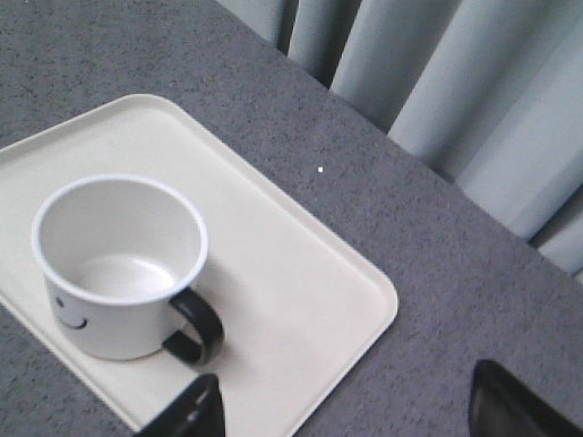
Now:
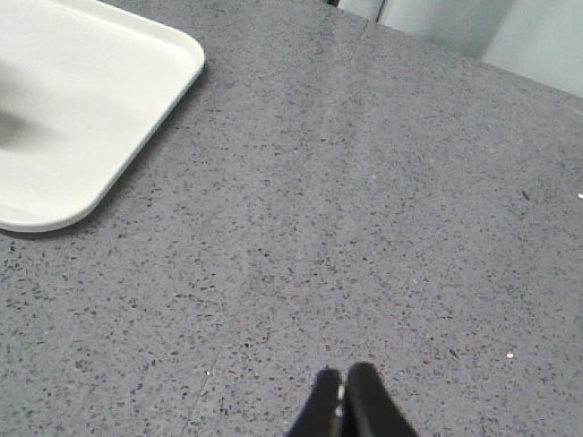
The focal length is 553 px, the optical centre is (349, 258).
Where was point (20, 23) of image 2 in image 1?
[257, 230]
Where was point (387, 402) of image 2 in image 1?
on the gripper
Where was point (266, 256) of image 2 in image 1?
out of view
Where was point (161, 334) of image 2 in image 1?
out of view
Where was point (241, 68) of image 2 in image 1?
[425, 316]
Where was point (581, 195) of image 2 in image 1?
out of view
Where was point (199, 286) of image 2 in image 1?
out of view
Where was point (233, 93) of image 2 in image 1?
[410, 347]
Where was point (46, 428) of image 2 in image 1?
out of view
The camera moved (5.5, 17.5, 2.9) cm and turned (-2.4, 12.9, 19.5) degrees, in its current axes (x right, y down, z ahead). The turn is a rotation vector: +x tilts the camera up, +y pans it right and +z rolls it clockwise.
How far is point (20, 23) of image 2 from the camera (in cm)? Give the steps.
In image 1: (257, 230)
Lens distortion: small
With the camera's turn undone = (257, 230) rotated by (2.4, -12.9, -19.5) degrees = (115, 261)
Disparity in y = 261 - 23 = 238 px
Pixels from centre = 261 - 258 = 3 px
Depth = (focal length * move down - pixels from centre * move ahead) / disparity = (553 * 17.5 - 3 * 2.9) / 238 = (9677.5 - 8.7) / 238 = 9668.8 / 238 = 40.6 cm
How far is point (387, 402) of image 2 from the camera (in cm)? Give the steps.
In image 1: it moves with the camera, so can't triangulate
Depth ≈ 9.6 cm
